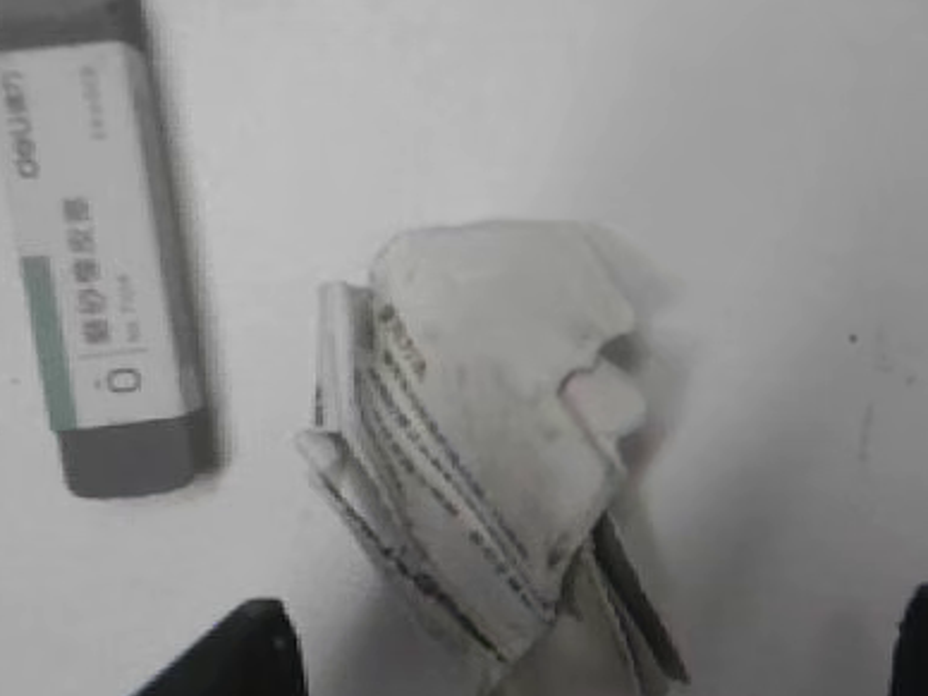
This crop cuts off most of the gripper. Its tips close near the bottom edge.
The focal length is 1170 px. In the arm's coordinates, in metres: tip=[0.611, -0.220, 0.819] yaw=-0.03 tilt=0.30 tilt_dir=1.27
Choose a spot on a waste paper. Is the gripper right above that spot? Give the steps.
Waste paper: at (508, 513)
Going straight down, the gripper lands at: (584, 612)
Offset right in the picture ≈ -0.009 m
Offset up in the picture ≈ 0.014 m
Picture right, in the arm's axes = (cos(yaw), sin(yaw)) = (cos(-0.03), sin(-0.03)) = (1.000, -0.030)
Picture up, in the arm's axes = (-sin(yaw), cos(yaw)) = (0.030, 1.000)
Move = offset right × picture right + offset up × picture up = -0.009 × (1.000, -0.030) + 0.014 × (0.030, 1.000) = (-0.009, 0.014) m
Target = tip + move = (0.611, -0.220) + (-0.009, 0.014) = (0.602, -0.206) m
Length of the move = √((-0.009)² + 0.014²) = 0.017 m
Lined up (within 0.02 m)? 0.017 < 0.02, so yes
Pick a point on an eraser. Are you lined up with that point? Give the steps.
Eraser: at (89, 357)
Going straight down, the gripper lands at: (584, 612)
Offset right in the picture ≈ -0.057 m
Offset up in the picture ≈ 0.033 m
Picture right, in the arm's axes = (cos(yaw), sin(yaw)) = (cos(-0.03), sin(-0.03)) = (1.000, -0.030)
Picture up, in the arm's axes = (-sin(yaw), cos(yaw)) = (0.030, 1.000)
Move = offset right × picture right + offset up × picture up = -0.057 × (1.000, -0.030) + 0.033 × (0.030, 1.000) = (-0.056, 0.035) m
Target = tip + move = (0.611, -0.220) + (-0.056, 0.035) = (0.555, -0.185) m
Length of the move = √((-0.056)² + 0.035²) = 0.066 m
Lined up (within 0.02 m)? 0.066 ≥ 0.02, so no
